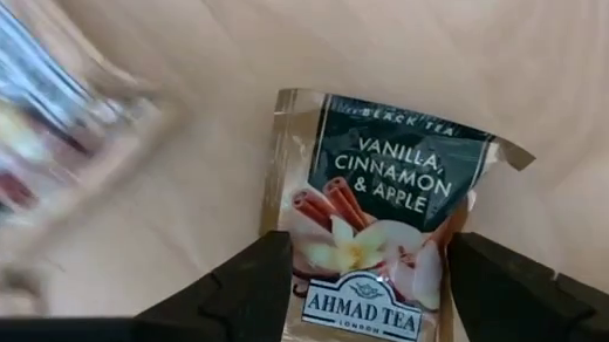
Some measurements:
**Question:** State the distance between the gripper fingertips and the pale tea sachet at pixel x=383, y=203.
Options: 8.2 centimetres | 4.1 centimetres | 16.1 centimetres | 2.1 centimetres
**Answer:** 2.1 centimetres

